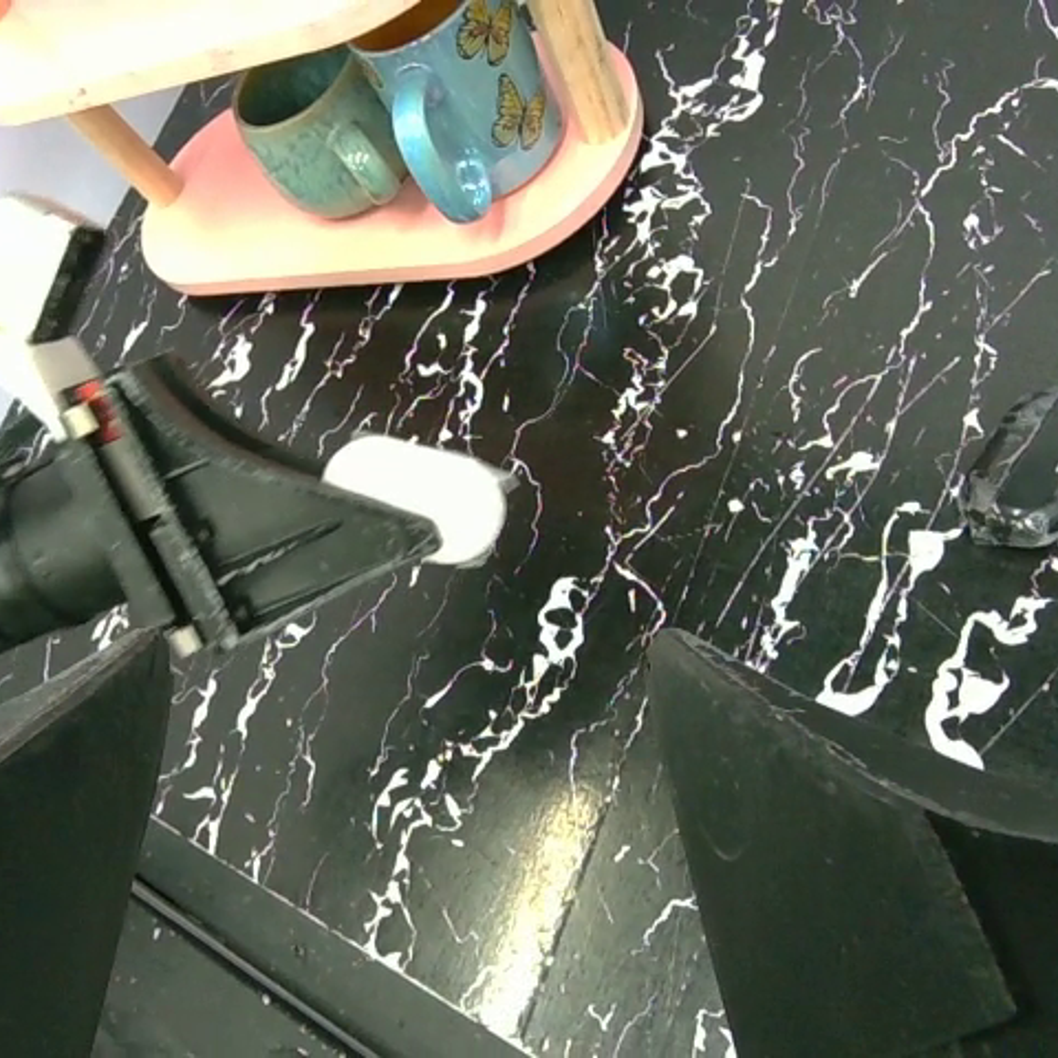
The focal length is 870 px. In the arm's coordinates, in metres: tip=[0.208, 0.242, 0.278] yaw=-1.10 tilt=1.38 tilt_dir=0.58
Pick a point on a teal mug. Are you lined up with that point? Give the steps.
Teal mug: at (455, 67)
Spot straight below the gripper: (725, 840)
Offset right in the picture ~ -0.040 m
Offset up in the picture ~ 0.350 m
Picture right, in the arm's axes = (cos(yaw), sin(yaw)) = (cos(-1.10), sin(-1.10)) = (0.454, -0.891)
Picture up, in the arm's axes = (-sin(yaw), cos(yaw)) = (0.891, 0.454)
Move = offset right * picture right + offset up * picture up = -0.040 * (0.454, -0.891) + 0.350 * (0.891, 0.454) = (0.294, 0.195) m
Goal = tip + move = (0.208, 0.242) + (0.294, 0.195) = (0.502, 0.437) m
Distance to move = sqrt(0.294**2 + 0.195**2) = 0.353 m
Lined up (within 0.02 m)? 0.353 >= 0.02, so no
